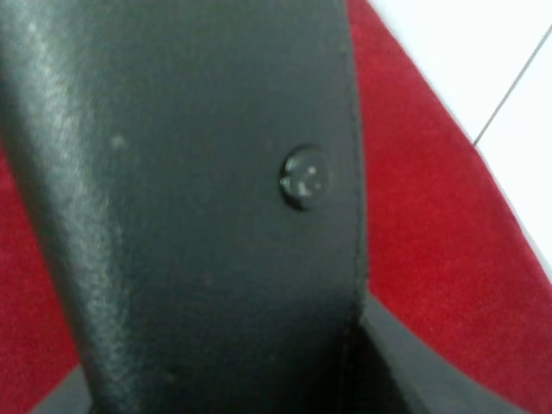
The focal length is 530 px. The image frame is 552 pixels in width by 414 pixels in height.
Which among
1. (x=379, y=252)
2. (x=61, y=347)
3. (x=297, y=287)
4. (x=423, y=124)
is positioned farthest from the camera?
(x=423, y=124)

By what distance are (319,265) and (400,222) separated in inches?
11.75

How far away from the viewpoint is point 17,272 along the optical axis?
1.109 ft

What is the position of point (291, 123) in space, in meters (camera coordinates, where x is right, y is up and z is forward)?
(0.001, 0.014, 0.079)

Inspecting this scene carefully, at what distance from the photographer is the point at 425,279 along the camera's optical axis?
14.02 inches

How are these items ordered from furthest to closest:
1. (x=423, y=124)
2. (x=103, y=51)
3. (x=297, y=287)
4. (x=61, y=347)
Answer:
(x=423, y=124), (x=61, y=347), (x=297, y=287), (x=103, y=51)

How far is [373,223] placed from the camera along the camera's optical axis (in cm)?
37.4

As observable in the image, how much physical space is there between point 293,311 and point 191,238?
23 millimetres

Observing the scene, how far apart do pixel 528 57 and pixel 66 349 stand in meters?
0.360

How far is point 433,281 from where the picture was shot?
0.356 m

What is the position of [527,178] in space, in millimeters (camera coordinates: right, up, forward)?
(178, 28, 386)

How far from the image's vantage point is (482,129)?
16.32 inches

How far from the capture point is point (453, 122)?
0.424 metres

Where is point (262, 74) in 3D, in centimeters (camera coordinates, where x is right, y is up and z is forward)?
(-0.3, 2.0, 7.5)

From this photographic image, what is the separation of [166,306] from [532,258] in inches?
13.79

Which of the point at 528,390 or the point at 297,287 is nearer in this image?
the point at 297,287

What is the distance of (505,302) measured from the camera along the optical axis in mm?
353

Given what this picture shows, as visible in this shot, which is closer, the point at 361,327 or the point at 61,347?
the point at 361,327

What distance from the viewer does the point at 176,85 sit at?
0.232ft

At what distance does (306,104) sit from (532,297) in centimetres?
32.9

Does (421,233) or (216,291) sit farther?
(421,233)

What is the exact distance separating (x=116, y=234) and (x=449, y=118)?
39.5 centimetres

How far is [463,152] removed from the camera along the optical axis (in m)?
0.409
